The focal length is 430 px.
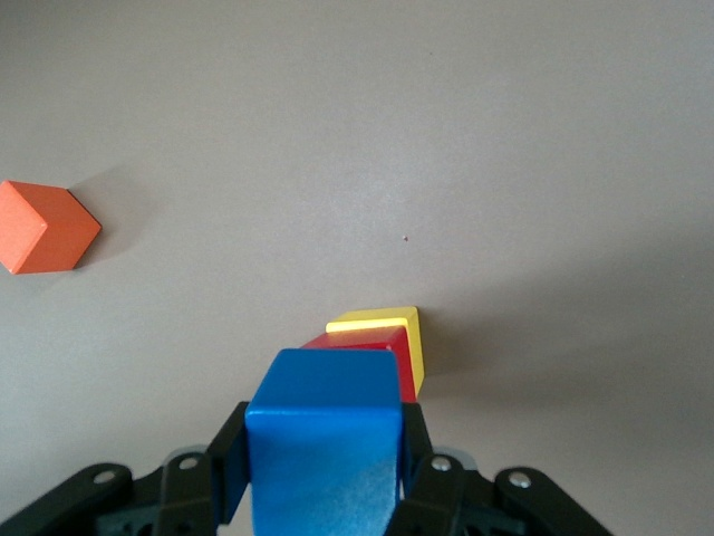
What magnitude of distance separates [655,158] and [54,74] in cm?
45.0

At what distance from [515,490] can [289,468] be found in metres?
0.071

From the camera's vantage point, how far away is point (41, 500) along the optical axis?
0.097 m

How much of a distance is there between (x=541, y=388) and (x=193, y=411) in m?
0.258

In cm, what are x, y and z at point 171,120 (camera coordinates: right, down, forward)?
(-14.5, -11.5, 33.0)

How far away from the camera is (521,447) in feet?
0.919

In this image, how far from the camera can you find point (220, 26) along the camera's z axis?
1.037ft

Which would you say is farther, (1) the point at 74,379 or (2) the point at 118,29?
(1) the point at 74,379

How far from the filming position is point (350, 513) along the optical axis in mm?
141

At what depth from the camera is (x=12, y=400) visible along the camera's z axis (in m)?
0.387

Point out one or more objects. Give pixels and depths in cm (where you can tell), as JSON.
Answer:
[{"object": "blue cube", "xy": [325, 448], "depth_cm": 13.7}, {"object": "red cube", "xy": [379, 343]}]

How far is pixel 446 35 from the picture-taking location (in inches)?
10.94

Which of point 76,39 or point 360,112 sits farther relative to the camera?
point 76,39

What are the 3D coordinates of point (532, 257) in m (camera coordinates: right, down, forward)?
(0.109, -0.008, 0.272)

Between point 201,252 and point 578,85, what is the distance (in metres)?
0.281

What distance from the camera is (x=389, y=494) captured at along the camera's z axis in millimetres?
140

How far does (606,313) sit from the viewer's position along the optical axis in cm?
26.4

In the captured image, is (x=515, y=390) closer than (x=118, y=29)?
Yes
